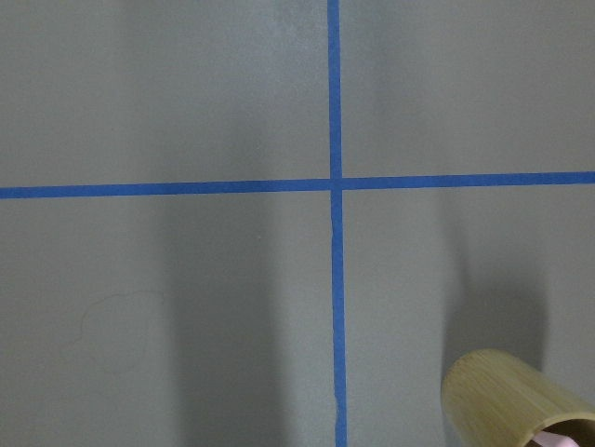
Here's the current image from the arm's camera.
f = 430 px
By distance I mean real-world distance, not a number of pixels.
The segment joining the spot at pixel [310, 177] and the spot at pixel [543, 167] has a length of 19 cm.
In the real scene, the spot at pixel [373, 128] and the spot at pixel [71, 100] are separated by 27 cm, point to point.
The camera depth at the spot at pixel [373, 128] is 36 cm.
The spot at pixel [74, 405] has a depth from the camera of 38 cm.
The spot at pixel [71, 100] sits 38 cm from the camera.
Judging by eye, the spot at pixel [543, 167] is 36 cm from the camera.
